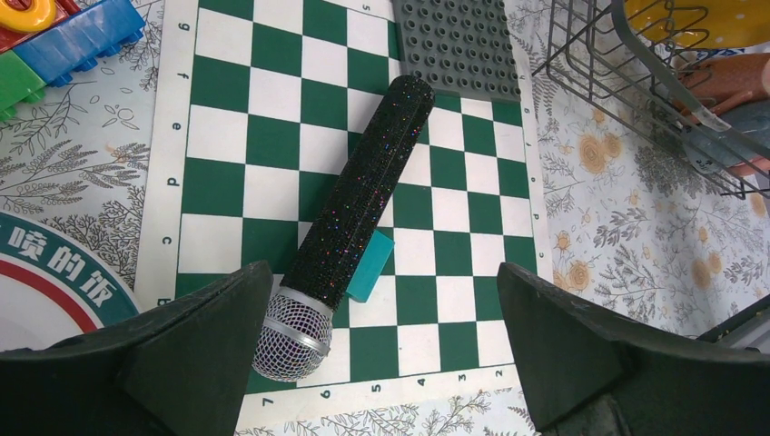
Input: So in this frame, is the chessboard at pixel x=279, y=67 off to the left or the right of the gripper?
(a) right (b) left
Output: (b) left
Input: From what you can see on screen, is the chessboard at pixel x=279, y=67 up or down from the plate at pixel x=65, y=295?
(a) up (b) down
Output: (a) up
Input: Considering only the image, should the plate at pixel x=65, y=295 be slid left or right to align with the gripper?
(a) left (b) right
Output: (b) right
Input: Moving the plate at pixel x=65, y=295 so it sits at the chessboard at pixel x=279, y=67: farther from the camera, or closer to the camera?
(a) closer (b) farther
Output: (b) farther
